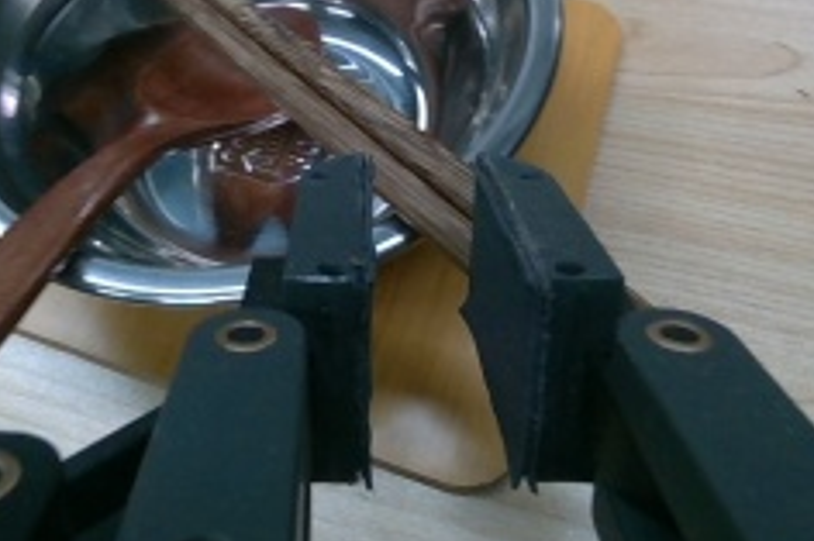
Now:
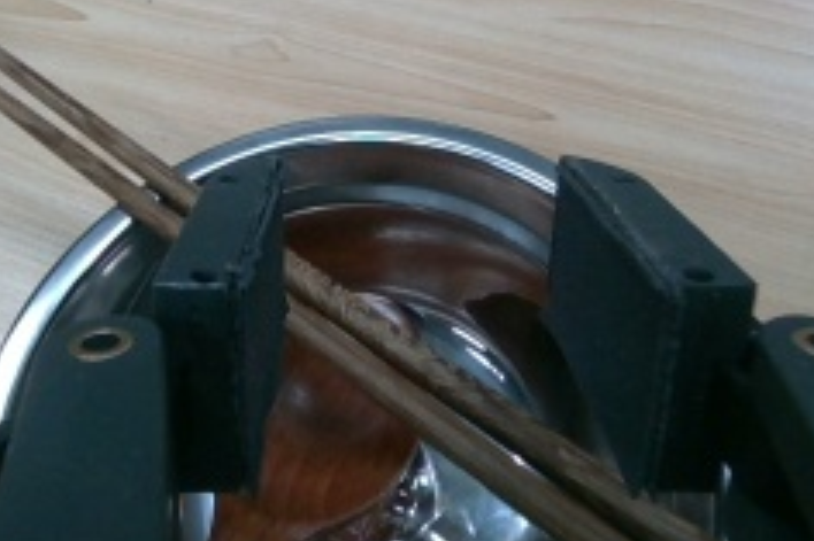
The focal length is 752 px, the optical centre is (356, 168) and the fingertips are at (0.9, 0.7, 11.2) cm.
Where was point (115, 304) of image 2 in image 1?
[41, 6]
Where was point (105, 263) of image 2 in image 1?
out of view
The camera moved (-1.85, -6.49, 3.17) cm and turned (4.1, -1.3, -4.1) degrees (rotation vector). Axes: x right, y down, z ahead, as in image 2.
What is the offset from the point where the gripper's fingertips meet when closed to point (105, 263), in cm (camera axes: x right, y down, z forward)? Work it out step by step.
Same point in image 1: out of view, so can't triangulate
Depth ≈ 15.6 cm
Right of the camera = (x − centre x) × depth / focal length = (105 − 356) × 15.6 / 752 = -5.2 cm
Down from the camera = (y − centre y) × depth / focal length = (263 − 168) × 15.6 / 752 = 2.0 cm
Offset = (right, down, depth) − fingertips = (-5.2, 2.0, 15.6) − (0.9, 0.7, 11.2) = (-6.1, 1.3, 4.4) cm
Would closing now pinch that exact spot? no
